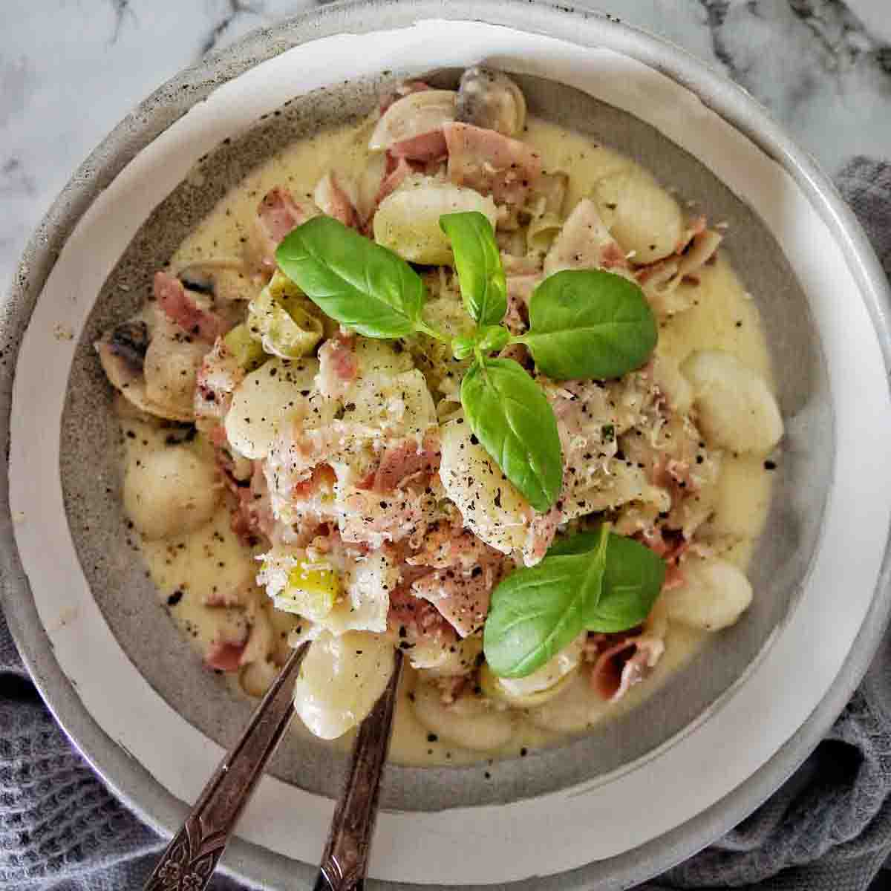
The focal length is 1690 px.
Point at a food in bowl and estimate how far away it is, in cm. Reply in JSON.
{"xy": [450, 426], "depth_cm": 40.3}
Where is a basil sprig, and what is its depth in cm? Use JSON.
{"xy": [489, 383], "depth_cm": 39.3}
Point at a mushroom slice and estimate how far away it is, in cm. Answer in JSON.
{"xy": [220, 279], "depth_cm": 45.1}
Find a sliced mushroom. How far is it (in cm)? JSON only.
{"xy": [134, 362], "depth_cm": 44.8}
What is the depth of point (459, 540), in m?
0.416
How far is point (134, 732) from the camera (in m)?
0.448
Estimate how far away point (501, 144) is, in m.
0.438
